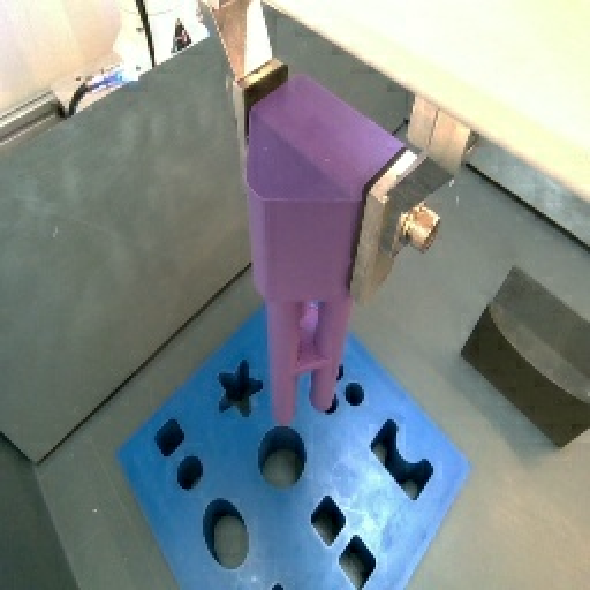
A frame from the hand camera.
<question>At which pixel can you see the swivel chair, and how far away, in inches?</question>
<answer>I can't answer that: there isn't a swivel chair in the photo.</answer>
<question>Find the blue block. Give the pixel, then the depth in inches.</question>
<answer>208,452, 13in</answer>
<question>For pixel 61,137 and pixel 362,77, whose distance to the camera is larger? Answer in a sentence.</question>
<answer>In terms of distance to the camera, between pixel 61,137 and pixel 362,77 the larger belongs to pixel 362,77.</answer>
